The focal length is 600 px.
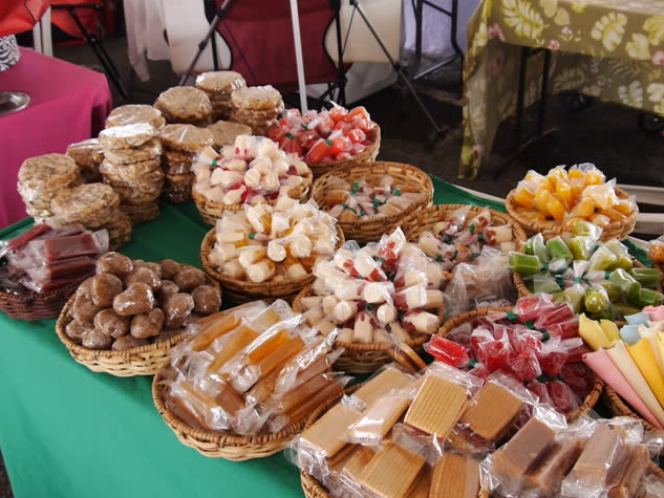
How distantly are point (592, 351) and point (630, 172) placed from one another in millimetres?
3063

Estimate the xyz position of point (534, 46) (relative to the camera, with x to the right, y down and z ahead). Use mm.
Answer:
(1020, -1020, 2994)

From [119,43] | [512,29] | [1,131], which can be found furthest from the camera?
[119,43]

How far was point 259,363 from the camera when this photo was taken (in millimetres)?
1110

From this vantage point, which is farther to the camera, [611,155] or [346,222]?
[611,155]

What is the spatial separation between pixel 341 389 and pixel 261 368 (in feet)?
0.50

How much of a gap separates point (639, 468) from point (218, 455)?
2.17 ft

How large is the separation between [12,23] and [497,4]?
87.2 inches

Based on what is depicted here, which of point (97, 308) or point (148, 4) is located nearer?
point (97, 308)

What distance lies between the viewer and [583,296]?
1.25 metres

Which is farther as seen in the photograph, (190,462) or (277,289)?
(277,289)

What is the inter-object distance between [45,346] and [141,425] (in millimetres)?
336

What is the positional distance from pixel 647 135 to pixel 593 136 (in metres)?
0.39

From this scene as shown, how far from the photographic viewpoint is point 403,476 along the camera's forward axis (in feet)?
2.90

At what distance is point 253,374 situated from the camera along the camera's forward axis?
109 cm

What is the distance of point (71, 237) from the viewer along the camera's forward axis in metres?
1.46

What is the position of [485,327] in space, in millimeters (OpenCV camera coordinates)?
(302, 155, 1176)

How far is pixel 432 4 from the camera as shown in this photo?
15.8 feet

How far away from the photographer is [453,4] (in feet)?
15.3

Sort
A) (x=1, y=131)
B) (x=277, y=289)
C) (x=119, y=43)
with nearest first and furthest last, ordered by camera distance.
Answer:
(x=277, y=289), (x=1, y=131), (x=119, y=43)

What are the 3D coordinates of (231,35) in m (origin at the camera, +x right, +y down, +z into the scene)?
(-0.60, -1.29, 3.64)

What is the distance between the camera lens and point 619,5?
8.95ft

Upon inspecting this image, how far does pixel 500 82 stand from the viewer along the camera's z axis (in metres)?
3.62
